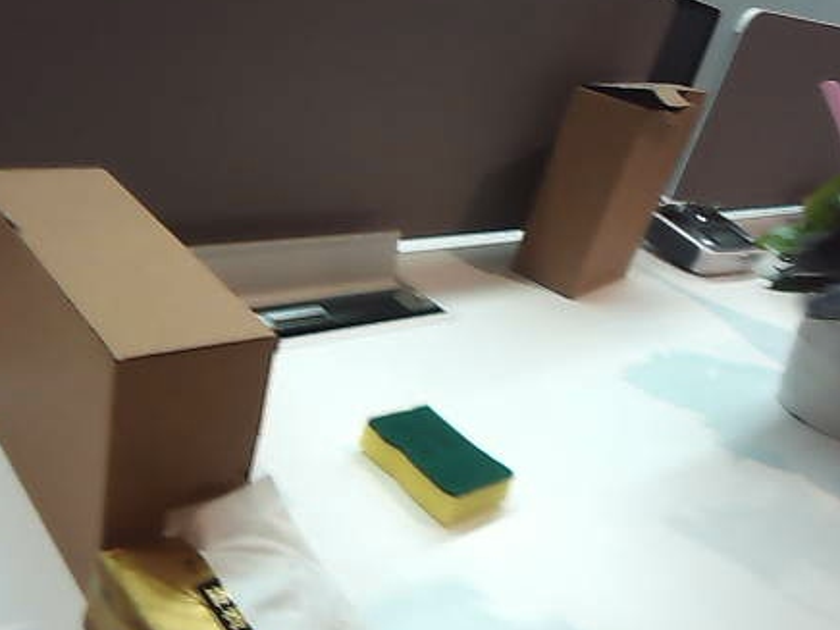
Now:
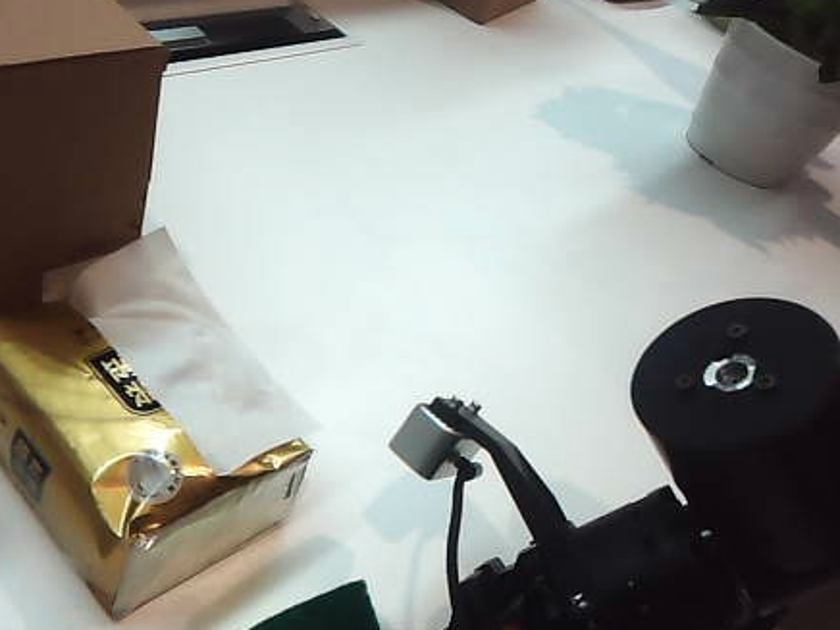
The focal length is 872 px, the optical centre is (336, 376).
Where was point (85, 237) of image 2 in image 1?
[202, 483]
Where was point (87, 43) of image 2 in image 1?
[214, 334]
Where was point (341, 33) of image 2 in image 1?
[442, 310]
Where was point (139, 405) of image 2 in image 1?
[235, 629]
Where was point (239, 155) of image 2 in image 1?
[344, 413]
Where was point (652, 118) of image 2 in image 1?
[742, 380]
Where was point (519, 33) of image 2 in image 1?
[609, 306]
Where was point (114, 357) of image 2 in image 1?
[217, 585]
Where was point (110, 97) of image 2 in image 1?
[229, 373]
